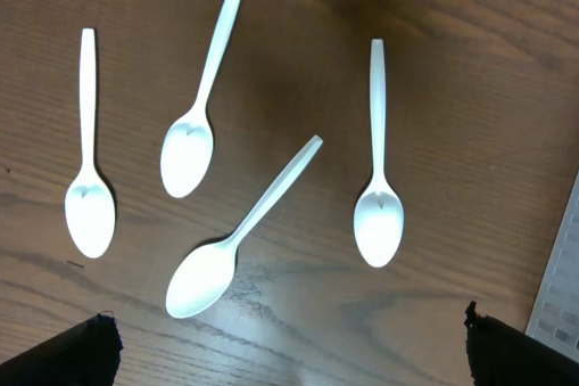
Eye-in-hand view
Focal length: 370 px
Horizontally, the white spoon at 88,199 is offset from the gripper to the left.
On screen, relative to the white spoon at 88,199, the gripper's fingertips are lower.
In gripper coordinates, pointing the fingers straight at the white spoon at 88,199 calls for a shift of 150 mm to the left and 45 mm down.
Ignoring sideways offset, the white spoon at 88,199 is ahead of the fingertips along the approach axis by 177 mm.
